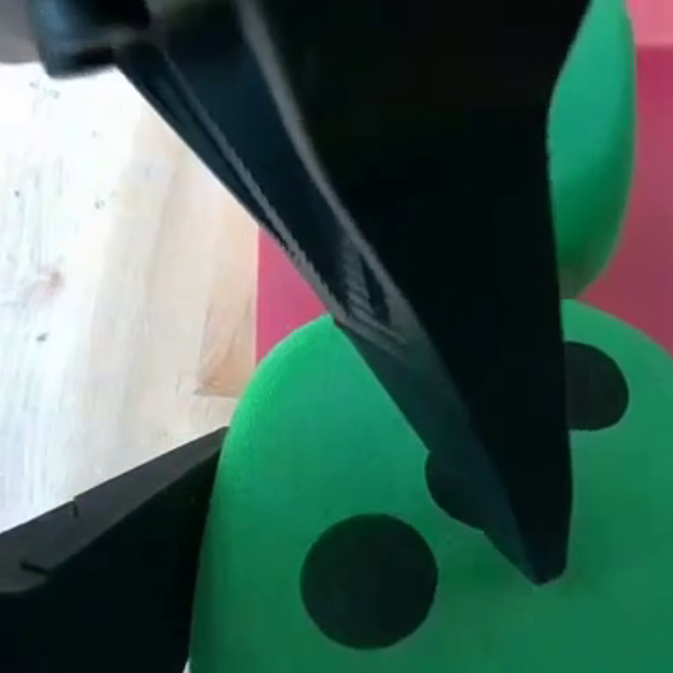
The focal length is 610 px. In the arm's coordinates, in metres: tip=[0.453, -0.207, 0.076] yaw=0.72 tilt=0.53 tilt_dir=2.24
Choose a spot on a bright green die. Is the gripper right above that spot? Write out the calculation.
Bright green die: at (371, 466)
Going straight down, the gripper lands at: (470, 447)
Gap right in the image ≈ -0.017 m
Gap up in the image ≈ -0.003 m
Image right, in the arm's axes = (cos(yaw), sin(yaw)) = (cos(0.72), sin(0.72)) = (0.752, 0.659)
Image up, in the arm's axes = (-sin(yaw), cos(yaw)) = (-0.659, 0.752)
Move = gap right * image right + gap up * image up = -0.017 * (0.752, 0.659) + (-0.003) * (-0.659, 0.752) = (-0.011, -0.013) m
New position = tip + move = (0.453, -0.207) + (-0.011, -0.013) = (0.442, -0.220) m
Length of the move = sqrt((-0.011)^2 + (-0.013)^2) = 0.017 m
Lined up (within 0.02 m)? 0.017 < 0.02, so yes
